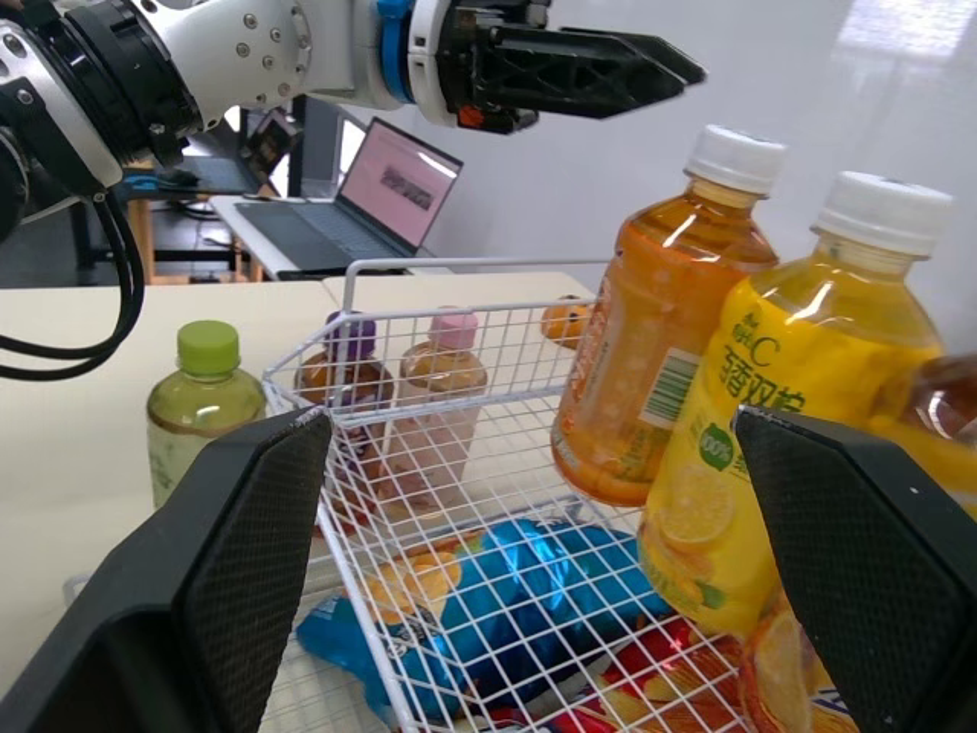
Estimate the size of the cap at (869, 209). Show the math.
True span: about 3.3 cm
Edge pixels: (828, 199), (945, 228)
Span in pixels = sqrt((945 - 828)^2 + (228 - 199)^2) = 121 px
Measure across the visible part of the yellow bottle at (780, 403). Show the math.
True span: about 16.6 cm
Edge pixels: (655, 587), (926, 189)
Span in pixels = sqrt((926 - 655)^2 + (587 - 189)^2) = 482 px
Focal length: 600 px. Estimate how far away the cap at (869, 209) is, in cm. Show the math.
Depth = focal length * true span / span in pixels = 600 * 3.3 / 121 = 16.4 cm
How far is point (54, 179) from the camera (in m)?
0.237
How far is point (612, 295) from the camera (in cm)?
24.6
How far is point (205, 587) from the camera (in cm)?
5.9
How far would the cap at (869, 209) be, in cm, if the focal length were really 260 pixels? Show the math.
Depth = focal length * true span / span in pixels = 260 * 3.3 / 121 = 7.1 cm
